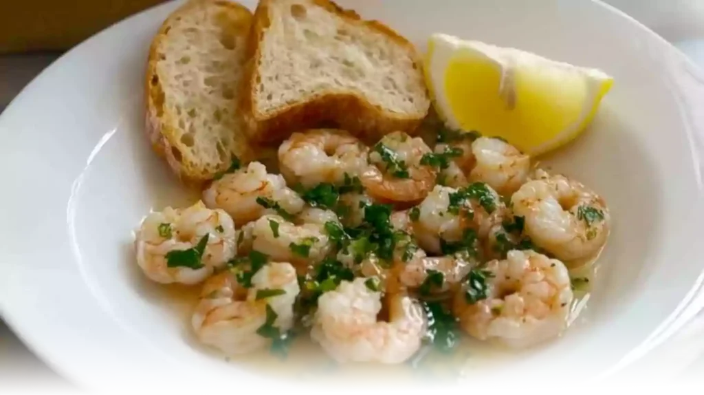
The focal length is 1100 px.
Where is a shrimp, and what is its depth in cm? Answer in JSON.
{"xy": [515, 301], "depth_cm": 34.6}
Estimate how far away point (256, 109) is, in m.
0.412
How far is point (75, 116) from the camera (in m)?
0.397
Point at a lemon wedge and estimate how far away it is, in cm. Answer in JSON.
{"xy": [511, 93], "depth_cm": 41.9}
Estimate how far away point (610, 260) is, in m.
0.384
